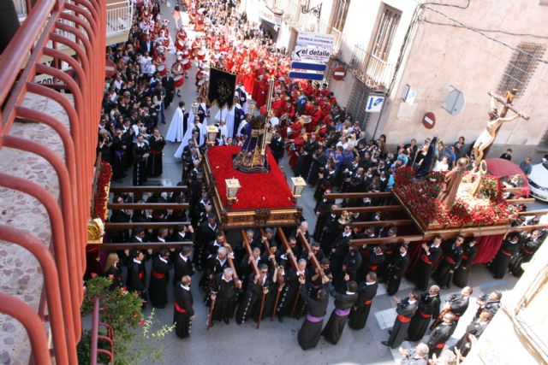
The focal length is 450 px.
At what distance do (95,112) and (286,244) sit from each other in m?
6.51

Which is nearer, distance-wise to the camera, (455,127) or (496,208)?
(496,208)

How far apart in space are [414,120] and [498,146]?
5414mm

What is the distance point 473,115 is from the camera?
18578mm

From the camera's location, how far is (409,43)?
15.8 meters

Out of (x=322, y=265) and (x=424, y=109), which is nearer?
(x=322, y=265)

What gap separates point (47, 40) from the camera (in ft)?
8.64

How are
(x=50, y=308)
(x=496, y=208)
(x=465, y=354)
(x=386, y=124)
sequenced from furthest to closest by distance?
(x=386, y=124), (x=496, y=208), (x=465, y=354), (x=50, y=308)

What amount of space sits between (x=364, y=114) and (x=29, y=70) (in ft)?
55.8

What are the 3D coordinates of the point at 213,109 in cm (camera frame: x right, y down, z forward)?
(-261, -315, 1933)

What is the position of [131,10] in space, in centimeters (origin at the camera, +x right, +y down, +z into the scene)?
(-496, -599, 1554)

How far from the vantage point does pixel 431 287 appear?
366 inches

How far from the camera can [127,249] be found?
8867 millimetres

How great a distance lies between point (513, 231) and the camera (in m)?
12.0

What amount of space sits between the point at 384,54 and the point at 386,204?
276 inches

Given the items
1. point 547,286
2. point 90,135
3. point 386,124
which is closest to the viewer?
point 90,135

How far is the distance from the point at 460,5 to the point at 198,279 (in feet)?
41.7

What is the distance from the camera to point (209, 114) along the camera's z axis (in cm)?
1798

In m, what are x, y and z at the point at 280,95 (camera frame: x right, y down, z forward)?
(0.27, -3.66, 18.70)

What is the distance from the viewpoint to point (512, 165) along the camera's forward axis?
16328mm

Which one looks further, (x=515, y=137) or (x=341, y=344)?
(x=515, y=137)

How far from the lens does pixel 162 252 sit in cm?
891

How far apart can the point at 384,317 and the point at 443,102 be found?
409 inches
